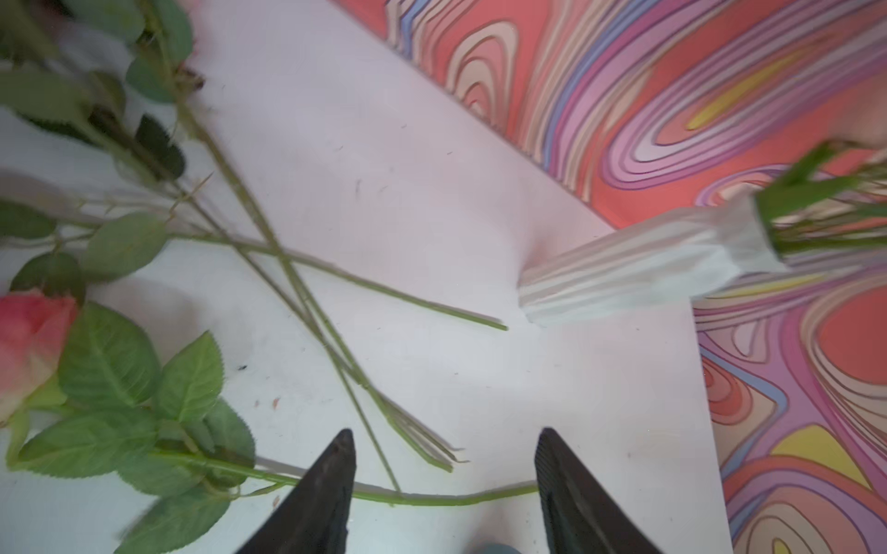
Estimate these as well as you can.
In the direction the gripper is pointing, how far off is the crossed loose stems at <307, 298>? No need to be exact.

7 in along the approach axis.

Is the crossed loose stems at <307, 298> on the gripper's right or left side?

For the crossed loose stems at <307, 298>, it's left.

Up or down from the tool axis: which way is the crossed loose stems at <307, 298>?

It's down.

